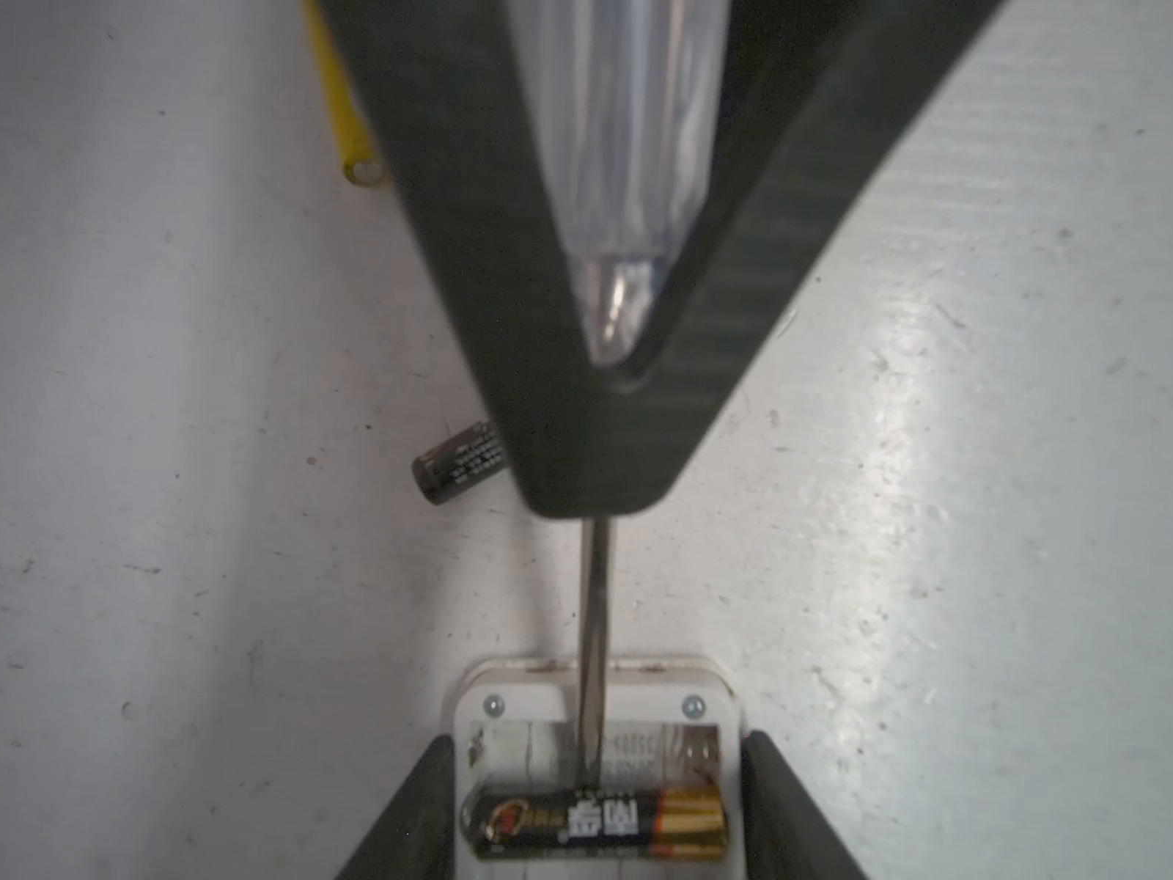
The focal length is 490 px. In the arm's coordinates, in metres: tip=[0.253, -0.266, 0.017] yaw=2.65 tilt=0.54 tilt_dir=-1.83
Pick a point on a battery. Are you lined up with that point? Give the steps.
Battery: pixel (660, 823)
Going straight down, the gripper lands at: (580, 760)
Offset right in the image ≈ 0.015 m
Offset up in the image ≈ -0.008 m
Image right, in the arm's axes = (cos(yaw), sin(yaw)) = (cos(2.65), sin(2.65)) = (-0.882, 0.472)
Image up, in the arm's axes = (-sin(yaw), cos(yaw)) = (-0.472, -0.882)
Move = offset right * image right + offset up * image up = 0.015 * (-0.882, 0.472) + (-0.008) * (-0.472, -0.882) = (-0.009, 0.014) m
Goal = tip + move = (0.253, -0.266) + (-0.009, 0.014) = (0.244, -0.252) m
Distance to move = sqrt((-0.009)^2 + 0.014^2) = 0.017 m
Lined up (within 0.02 m)? 0.017 < 0.02, so yes
